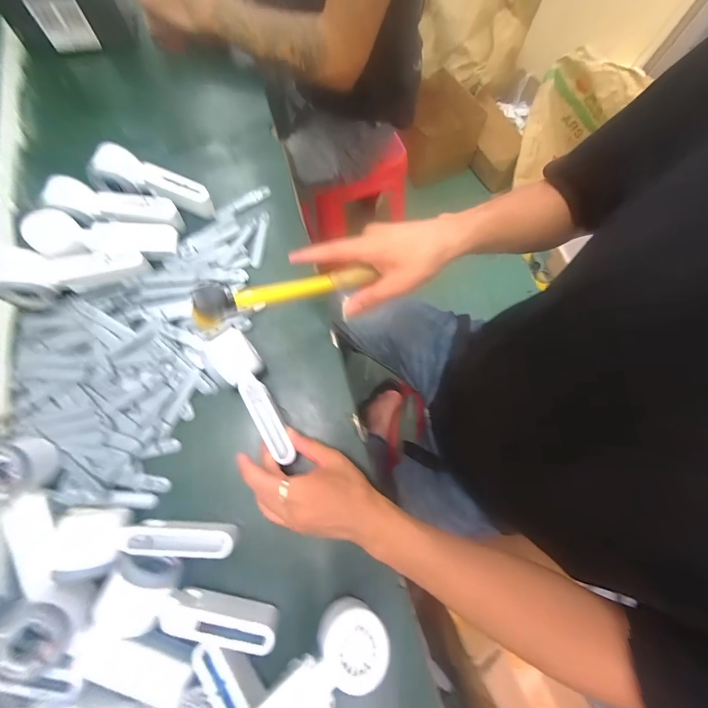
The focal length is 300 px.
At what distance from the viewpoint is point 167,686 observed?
0.29m

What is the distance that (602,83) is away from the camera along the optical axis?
101.5 cm

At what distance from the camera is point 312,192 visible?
741mm

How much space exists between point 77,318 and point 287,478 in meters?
0.35

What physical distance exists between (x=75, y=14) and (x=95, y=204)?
40.7cm

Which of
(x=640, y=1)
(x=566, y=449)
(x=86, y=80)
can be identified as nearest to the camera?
(x=566, y=449)

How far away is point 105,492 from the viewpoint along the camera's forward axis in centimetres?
33.1

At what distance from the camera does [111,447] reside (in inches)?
13.55

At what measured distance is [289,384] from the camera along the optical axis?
39.0 centimetres

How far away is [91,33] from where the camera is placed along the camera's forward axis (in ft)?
1.77

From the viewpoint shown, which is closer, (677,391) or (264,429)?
(264,429)

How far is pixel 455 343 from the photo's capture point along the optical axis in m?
0.61

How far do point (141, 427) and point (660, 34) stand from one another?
168.8 cm

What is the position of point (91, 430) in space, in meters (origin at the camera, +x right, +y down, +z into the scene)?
(-0.301, 0.087, 0.346)

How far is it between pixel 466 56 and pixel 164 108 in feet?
4.76

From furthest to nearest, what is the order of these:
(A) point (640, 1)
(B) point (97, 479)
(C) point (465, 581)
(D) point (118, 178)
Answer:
(A) point (640, 1) → (D) point (118, 178) → (B) point (97, 479) → (C) point (465, 581)

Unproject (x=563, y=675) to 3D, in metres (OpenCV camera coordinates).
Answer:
(0.170, 0.261, 0.245)

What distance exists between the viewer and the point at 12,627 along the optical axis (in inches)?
9.93

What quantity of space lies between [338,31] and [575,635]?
79.9 cm

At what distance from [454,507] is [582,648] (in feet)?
0.82

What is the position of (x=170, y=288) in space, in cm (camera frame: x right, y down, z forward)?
(-25.0, -8.9, 41.1)

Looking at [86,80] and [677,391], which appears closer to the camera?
[677,391]

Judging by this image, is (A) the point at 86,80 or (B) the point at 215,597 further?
(A) the point at 86,80
